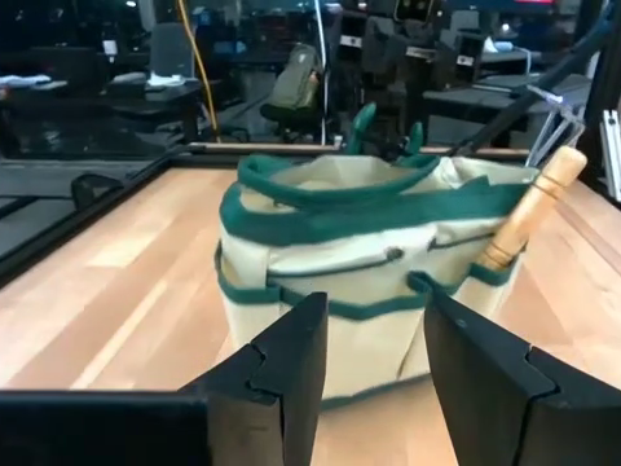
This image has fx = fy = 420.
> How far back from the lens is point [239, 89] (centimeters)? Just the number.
340.1
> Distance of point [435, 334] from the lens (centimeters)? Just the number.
9.4
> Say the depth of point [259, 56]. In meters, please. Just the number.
3.366
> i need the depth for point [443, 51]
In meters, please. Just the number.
0.497
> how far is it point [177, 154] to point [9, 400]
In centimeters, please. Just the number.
80.8
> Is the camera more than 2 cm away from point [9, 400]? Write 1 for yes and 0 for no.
1
